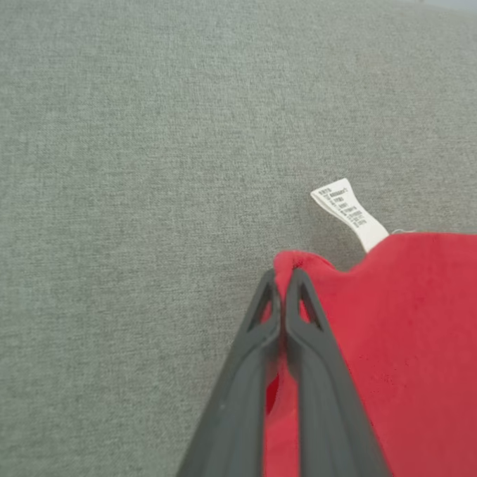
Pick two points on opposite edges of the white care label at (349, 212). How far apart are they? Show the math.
Physical size ≈ 3.6 cm
Edge pixels: (327, 185), (375, 245)
Size in the image = √((375 − 327)² + (245 − 185)²) = 77 px
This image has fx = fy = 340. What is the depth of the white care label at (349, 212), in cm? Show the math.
Distance = focal length × physical size ÷ size in the image = 340 × 3.6 ÷ 77 = 15.9 cm
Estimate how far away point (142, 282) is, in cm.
14.0
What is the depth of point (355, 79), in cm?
19.8
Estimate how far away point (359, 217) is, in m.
0.160
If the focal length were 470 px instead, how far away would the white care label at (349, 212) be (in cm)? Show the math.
Distance = focal length × physical size ÷ size in the image = 470 × 3.6 ÷ 77 = 22.0 cm
